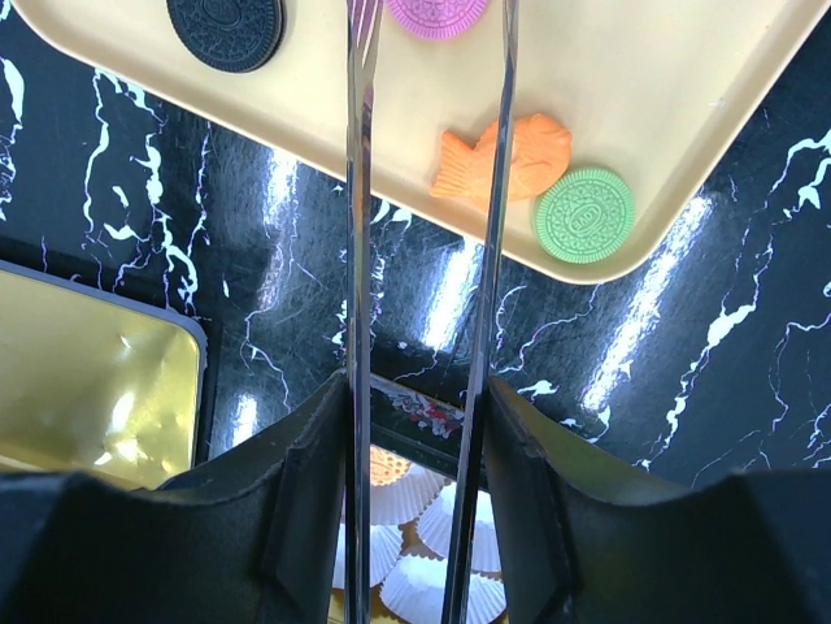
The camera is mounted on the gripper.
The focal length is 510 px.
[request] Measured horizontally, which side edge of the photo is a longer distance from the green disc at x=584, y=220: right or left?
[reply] left
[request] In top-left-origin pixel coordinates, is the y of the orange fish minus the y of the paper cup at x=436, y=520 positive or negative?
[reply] negative
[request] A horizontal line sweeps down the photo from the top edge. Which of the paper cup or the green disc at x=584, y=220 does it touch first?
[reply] the green disc
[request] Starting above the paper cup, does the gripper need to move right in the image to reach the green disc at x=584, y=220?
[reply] yes
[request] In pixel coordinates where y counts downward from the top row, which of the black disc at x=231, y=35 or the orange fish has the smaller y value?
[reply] the black disc
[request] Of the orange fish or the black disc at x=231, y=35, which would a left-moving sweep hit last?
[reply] the black disc
